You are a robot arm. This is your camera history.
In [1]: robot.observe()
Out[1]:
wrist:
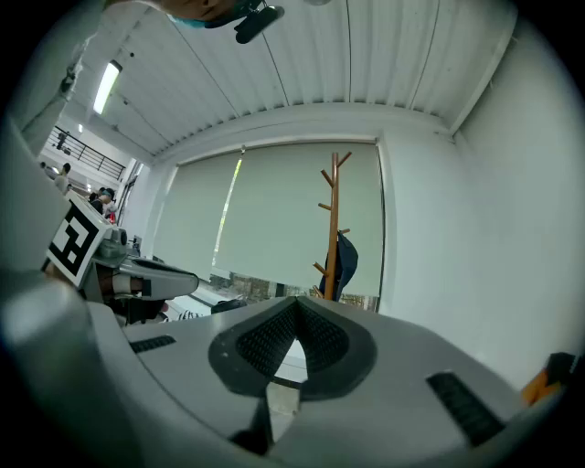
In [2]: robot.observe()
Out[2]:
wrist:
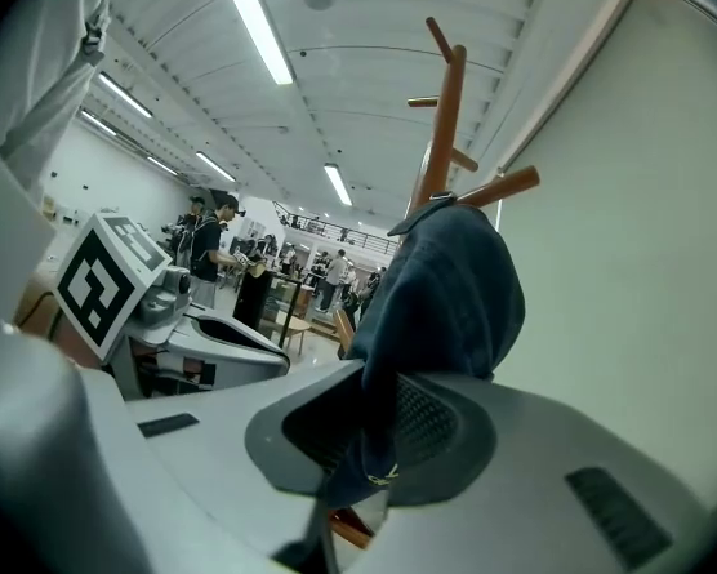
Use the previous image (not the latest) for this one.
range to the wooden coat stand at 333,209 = 0.58 m
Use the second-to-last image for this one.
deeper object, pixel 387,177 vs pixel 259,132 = pixel 259,132
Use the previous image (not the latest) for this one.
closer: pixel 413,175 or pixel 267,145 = pixel 413,175
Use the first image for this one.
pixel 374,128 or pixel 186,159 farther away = pixel 186,159
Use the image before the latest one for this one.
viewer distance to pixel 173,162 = 2.05 m
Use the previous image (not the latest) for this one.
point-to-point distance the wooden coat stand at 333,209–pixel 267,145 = 1.55 m
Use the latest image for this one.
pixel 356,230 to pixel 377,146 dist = 1.68 m
